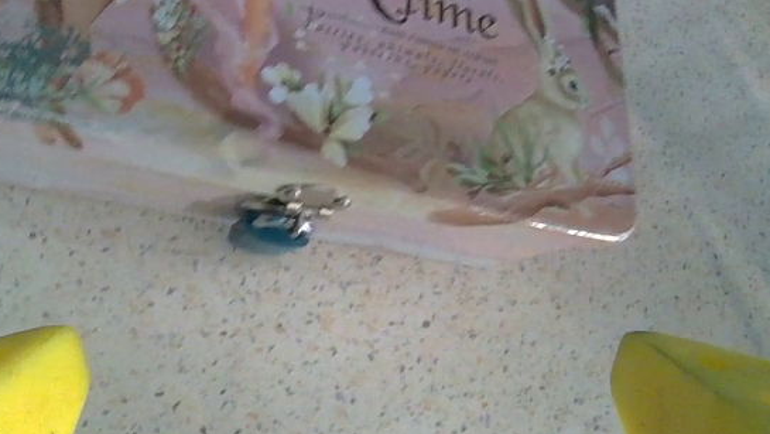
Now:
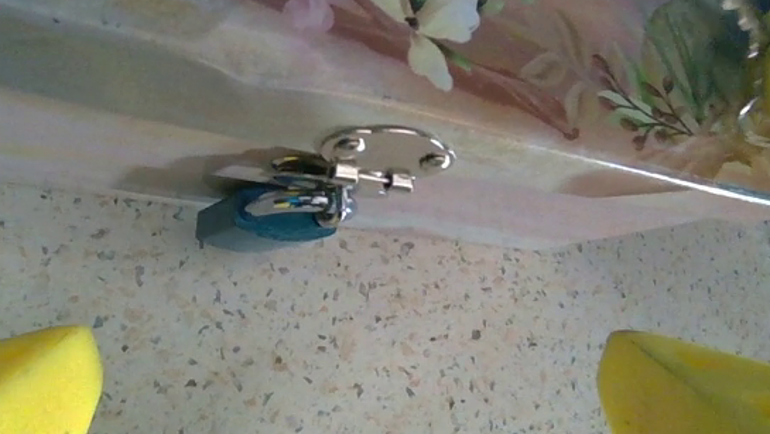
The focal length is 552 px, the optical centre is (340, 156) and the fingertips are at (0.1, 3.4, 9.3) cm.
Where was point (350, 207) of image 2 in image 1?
[309, 226]
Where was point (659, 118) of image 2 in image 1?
[492, 179]
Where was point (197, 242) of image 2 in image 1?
[231, 246]
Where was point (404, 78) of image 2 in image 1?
[317, 161]
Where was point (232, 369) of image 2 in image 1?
[249, 328]
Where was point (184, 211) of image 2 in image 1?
[224, 226]
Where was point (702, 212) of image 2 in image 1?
[557, 242]
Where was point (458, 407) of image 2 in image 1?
[406, 373]
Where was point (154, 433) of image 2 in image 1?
[199, 359]
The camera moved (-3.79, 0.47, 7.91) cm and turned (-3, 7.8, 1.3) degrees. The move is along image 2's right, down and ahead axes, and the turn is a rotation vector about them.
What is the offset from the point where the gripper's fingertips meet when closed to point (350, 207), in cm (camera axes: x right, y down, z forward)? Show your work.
In image 1: (309, 226)
Lens distortion: small
Without the rotation = (309, 226) rotated by (3, -7.8, -1.3) degrees = (234, 199)
Disparity in x = 234 - 350 = -116 px
Pixels from centre = 234 - 340 = -106 px
Depth = (focal length * move right - pixels from centre * move ahead) / disparity = (552 * (-3.79) - (-106) * 7.91) / (-116) = (-2092.08 - (-838.46)) / (-116) = -1253.62 / (-116) = 10.8 cm
Right of the camera = (x - centre x) * depth / focal length = (350 - 340) * 10.8 / 552 = 0.2 cm
Down from the camera = (y - centre y) * depth / focal length = (207 - 156) * 10.8 / 552 = 1.0 cm
From the fingertips = (right, down, depth) - fingertips = (0.2, 1.0, 10.8) - (0.1, 3.4, 9.3) = (0.1, -2.4, 1.5) cm
Between the fingers? no
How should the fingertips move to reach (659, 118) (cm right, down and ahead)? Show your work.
In image 1: (492, 179)
Lens distortion: small
Without the rotation = (492, 179) rotated by (3, -7.8, -1.3) degrees = (414, 147)
Disparity in x = 414 - 659 = -245 px
Pixels from centre = 414 - 340 = 74 px
Depth = (focal length * move right - pixels from centre * move ahead) / disparity = (552 * (-3.79) - 74 * 7.91) / (-245) = (-2092.08 - 585.34) / (-245) = -2677.42 / (-245) = 10.9 cm
Right of the camera = (x - centre x) * depth / focal length = (659 - 340) * 10.9 / 552 = 6.3 cm
Down from the camera = (y - centre y) * depth / focal length = (118 - 156) * 10.9 / 552 = -0.8 cm
From the fingertips = (right, down, depth) - fingertips = (6.3, -0.8, 10.9) - (0.1, 3.4, 9.3) = (6.2, -4.2, 1.6) cm
Between the fingers? no
